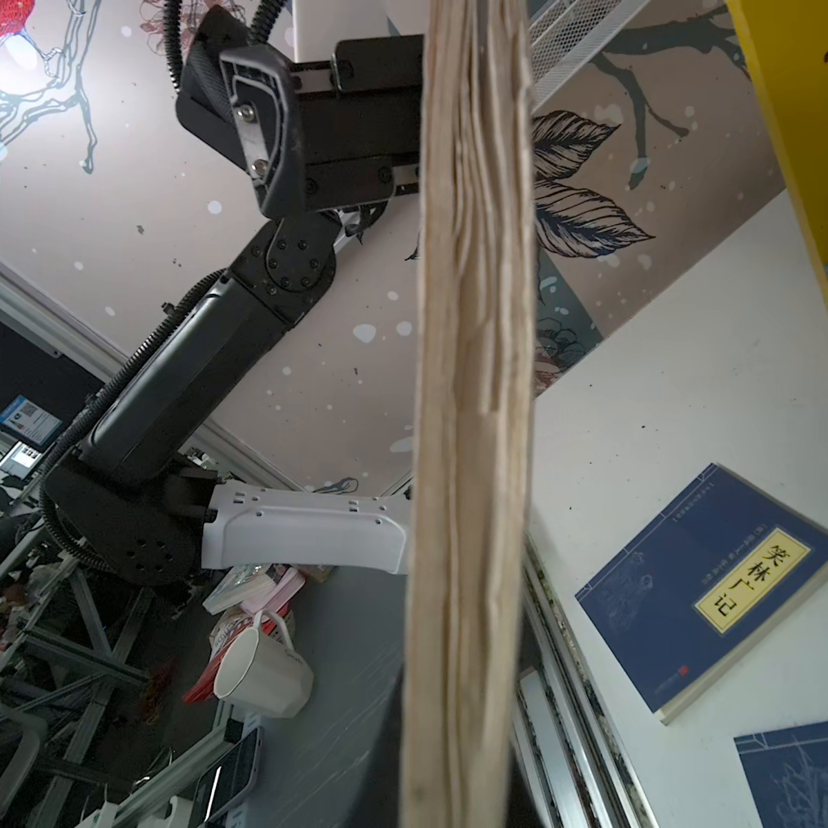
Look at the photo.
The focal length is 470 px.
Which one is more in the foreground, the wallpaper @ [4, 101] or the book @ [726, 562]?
the book

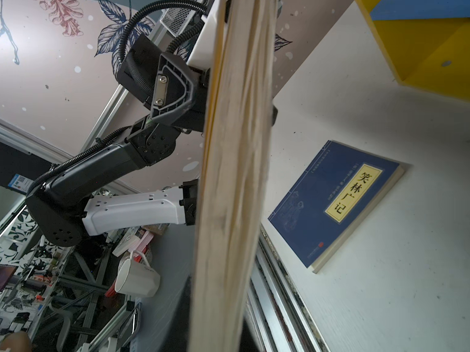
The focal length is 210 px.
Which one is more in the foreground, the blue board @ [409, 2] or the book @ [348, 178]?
the blue board

